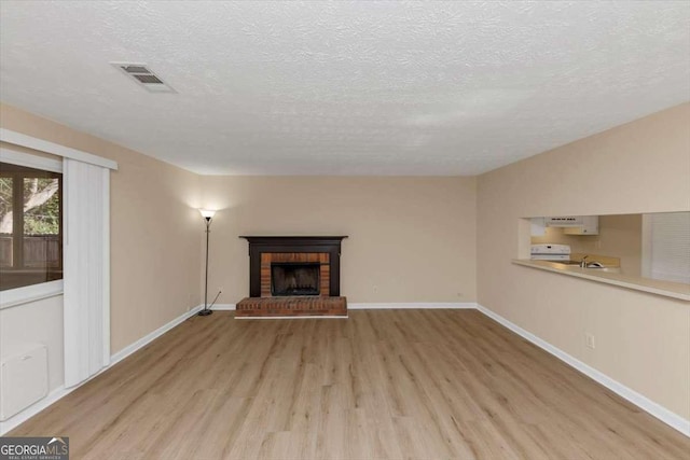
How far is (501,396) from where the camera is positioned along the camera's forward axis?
2572mm

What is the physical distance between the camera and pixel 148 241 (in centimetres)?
384

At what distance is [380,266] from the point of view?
17.7 ft

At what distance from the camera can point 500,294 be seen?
461 centimetres

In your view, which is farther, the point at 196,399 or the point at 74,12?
the point at 196,399

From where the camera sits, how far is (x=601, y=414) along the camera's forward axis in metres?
2.35

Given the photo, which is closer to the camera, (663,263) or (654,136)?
(654,136)

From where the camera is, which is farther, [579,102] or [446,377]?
[446,377]

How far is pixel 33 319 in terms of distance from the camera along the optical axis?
2434mm

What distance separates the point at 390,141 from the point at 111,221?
3183 millimetres

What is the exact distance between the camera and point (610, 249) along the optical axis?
461 cm

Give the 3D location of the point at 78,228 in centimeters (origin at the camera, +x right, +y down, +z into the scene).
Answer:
(-252, -1, 275)

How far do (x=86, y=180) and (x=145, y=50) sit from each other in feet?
6.70

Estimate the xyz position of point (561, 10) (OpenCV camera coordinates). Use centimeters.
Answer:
(91, -93, 123)

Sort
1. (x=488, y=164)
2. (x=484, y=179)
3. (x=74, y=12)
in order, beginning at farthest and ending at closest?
(x=484, y=179) → (x=488, y=164) → (x=74, y=12)

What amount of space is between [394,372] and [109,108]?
11.3 feet

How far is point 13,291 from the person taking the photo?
2297 mm

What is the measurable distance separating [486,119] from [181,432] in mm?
3423

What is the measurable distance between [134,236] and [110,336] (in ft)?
3.80

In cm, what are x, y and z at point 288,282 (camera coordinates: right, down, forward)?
(-106, 99, 544)

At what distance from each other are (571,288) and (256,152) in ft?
13.0

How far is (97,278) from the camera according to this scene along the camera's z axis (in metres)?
2.96

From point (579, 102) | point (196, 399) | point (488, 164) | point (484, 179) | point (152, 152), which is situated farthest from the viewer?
point (484, 179)
